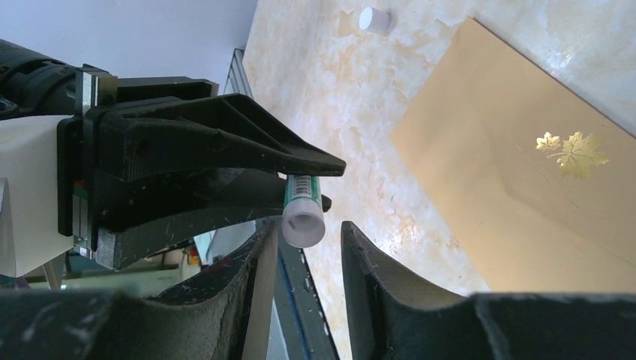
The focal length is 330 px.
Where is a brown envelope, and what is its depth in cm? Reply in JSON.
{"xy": [531, 191], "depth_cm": 18.4}
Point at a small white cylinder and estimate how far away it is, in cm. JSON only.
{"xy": [374, 18], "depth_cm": 28.6}
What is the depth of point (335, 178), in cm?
36.8
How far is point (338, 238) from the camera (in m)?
0.361
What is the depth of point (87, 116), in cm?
11.0
